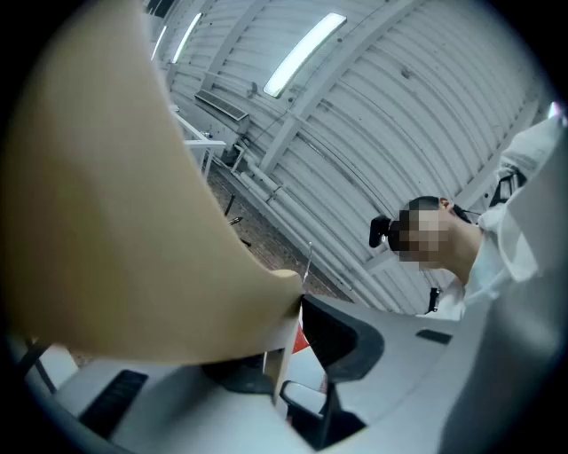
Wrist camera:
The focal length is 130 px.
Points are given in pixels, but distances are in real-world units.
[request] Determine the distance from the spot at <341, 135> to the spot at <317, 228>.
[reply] ~107 cm.
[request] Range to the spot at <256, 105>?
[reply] ~143 cm.
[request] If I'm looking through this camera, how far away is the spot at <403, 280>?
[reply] ~155 cm.
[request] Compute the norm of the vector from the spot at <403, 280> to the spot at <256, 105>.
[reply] ~330 cm.
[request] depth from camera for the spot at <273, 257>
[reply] ~142 cm.
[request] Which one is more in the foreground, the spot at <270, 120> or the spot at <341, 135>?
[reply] The spot at <341, 135>.
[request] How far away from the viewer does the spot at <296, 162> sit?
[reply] ~159 cm.
